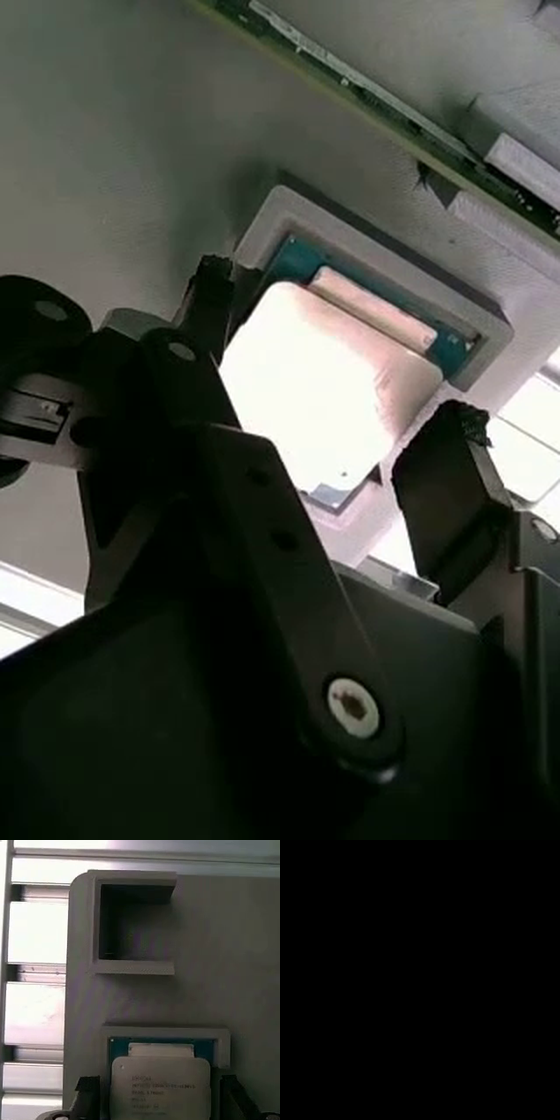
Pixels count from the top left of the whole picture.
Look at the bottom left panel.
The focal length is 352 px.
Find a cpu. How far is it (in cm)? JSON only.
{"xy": [160, 1098], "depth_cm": 14.7}
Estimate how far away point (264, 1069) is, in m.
0.166
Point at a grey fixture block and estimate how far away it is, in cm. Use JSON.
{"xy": [255, 957], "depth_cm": 16.8}
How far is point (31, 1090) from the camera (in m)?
0.173
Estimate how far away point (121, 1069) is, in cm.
15.0
